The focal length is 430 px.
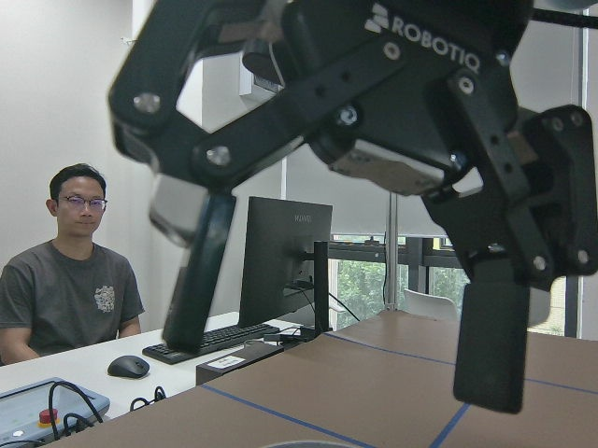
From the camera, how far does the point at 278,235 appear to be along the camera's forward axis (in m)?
1.128

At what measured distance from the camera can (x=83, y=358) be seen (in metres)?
1.164

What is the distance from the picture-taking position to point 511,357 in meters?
0.127

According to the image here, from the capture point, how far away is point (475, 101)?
0.419 ft

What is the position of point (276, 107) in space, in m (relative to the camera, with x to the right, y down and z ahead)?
(-0.006, -0.030, 0.111)

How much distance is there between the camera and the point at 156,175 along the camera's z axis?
10.6 cm

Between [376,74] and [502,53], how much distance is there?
52 mm

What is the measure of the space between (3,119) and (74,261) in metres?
0.990

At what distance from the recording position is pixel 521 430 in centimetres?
61.8

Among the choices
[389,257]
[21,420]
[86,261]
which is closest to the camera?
[21,420]

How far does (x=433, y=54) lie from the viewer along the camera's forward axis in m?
0.129

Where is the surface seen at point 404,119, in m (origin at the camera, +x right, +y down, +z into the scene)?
(0.030, -0.030, 0.122)

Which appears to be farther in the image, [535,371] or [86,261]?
[86,261]

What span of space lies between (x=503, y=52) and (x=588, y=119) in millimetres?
39

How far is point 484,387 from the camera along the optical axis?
129mm

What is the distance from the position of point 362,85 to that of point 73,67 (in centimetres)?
259.9

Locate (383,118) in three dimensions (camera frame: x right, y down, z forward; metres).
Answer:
(0.023, -0.030, 0.119)

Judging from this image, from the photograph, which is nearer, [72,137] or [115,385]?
[115,385]

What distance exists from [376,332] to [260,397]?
19.14 inches

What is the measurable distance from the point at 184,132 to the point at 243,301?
92.8 cm

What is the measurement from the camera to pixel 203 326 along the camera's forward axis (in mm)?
115

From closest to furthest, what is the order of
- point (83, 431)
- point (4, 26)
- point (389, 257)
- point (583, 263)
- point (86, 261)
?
point (583, 263) < point (83, 431) < point (389, 257) < point (86, 261) < point (4, 26)

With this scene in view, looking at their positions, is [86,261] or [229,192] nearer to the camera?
[229,192]
